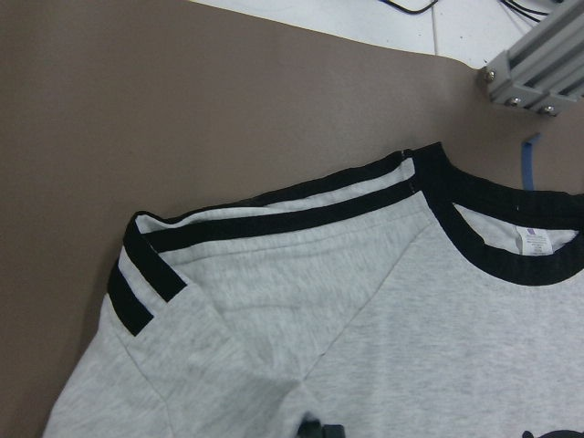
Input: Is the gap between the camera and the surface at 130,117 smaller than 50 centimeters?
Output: yes
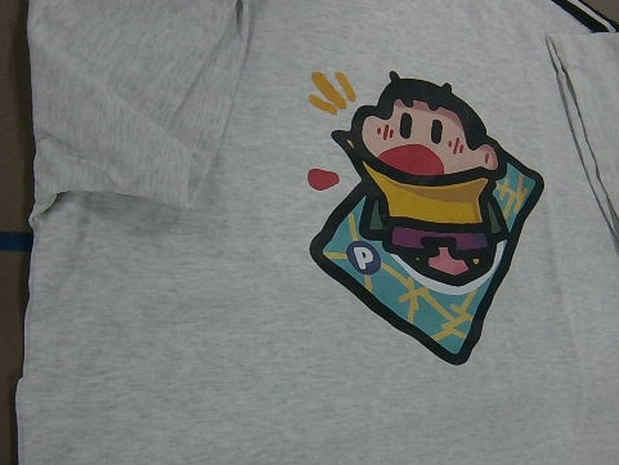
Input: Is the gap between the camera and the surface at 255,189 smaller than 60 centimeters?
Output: yes
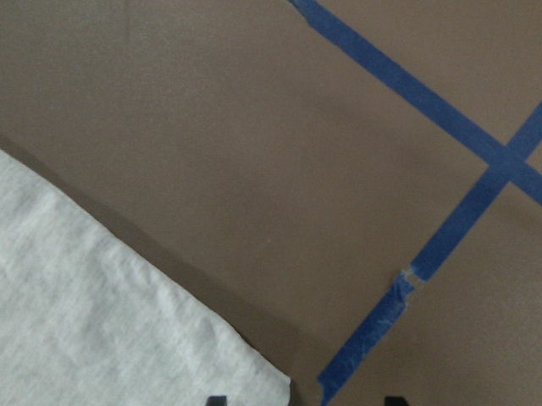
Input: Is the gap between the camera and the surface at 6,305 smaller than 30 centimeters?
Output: yes
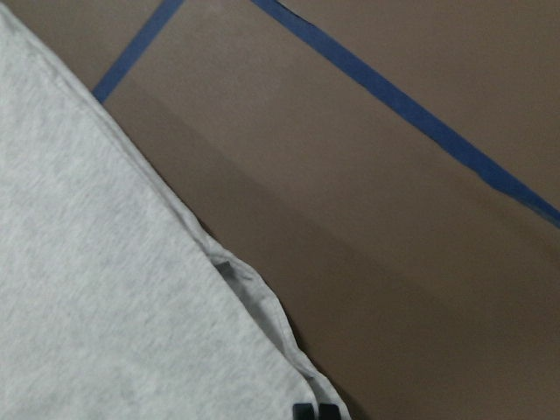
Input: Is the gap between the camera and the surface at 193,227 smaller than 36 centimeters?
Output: yes
